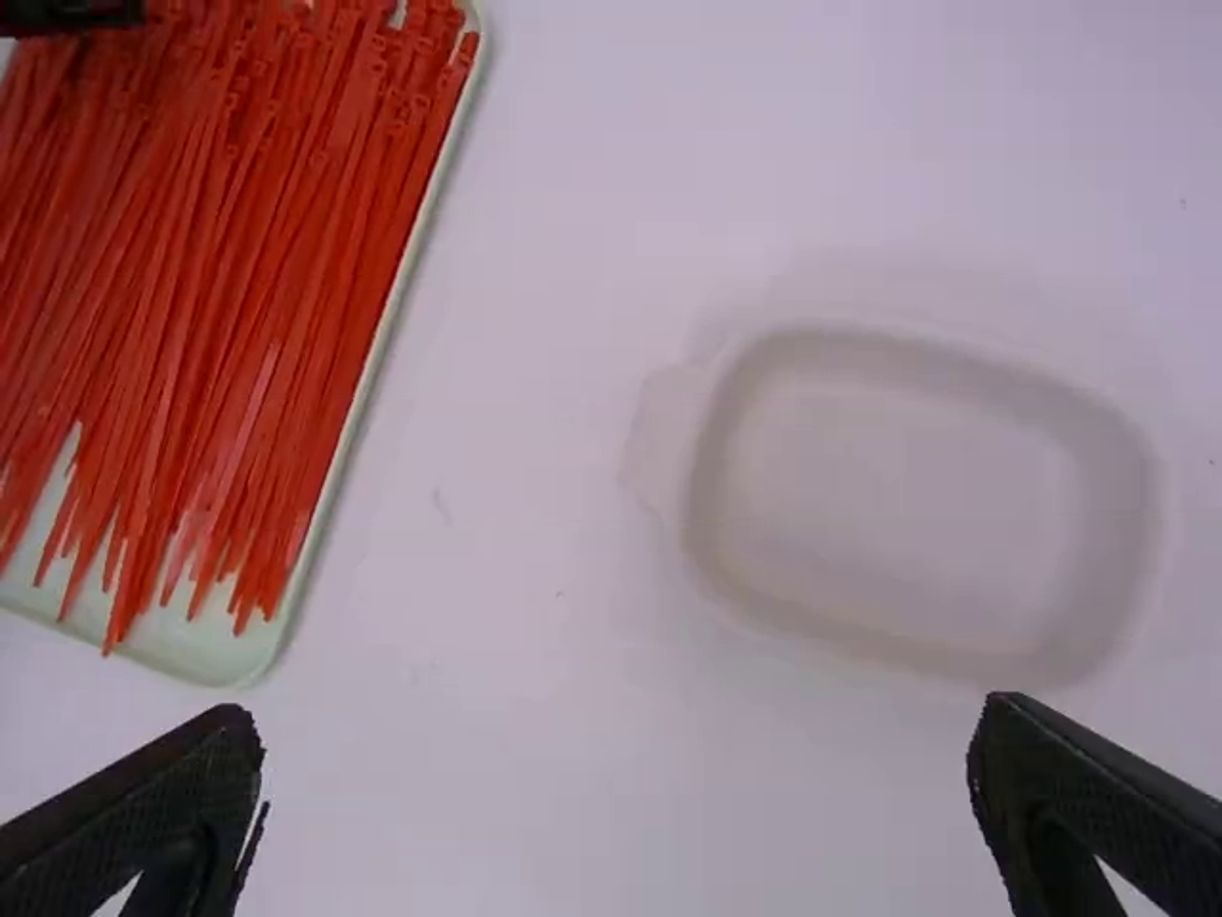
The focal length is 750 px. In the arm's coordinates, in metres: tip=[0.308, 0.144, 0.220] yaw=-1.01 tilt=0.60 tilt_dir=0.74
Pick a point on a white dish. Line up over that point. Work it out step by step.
White dish: at (917, 497)
Where the gripper would land: (685, 618)
Gap right in the picture ≈ 0.106 m
Gap up in the picture ≈ 0.054 m
Picture right, in the arm's axes = (cos(yaw), sin(yaw)) = (cos(-1.01), sin(-1.01)) = (0.532, -0.847)
Picture up, in the arm's axes = (-sin(yaw), cos(yaw)) = (0.847, 0.532)
Move = gap right × picture right + gap up × picture up = 0.106 × (0.532, -0.847) + 0.054 × (0.847, 0.532) = (0.102, -0.061) m
Goal = tip + move = (0.308, 0.144) + (0.102, -0.061) = (0.410, 0.083) m
Distance to move = √(0.102² + (-0.061)²) = 0.119 m
Lined up to begin with (within 0.02 m)? 0.119 ≥ 0.02, so no
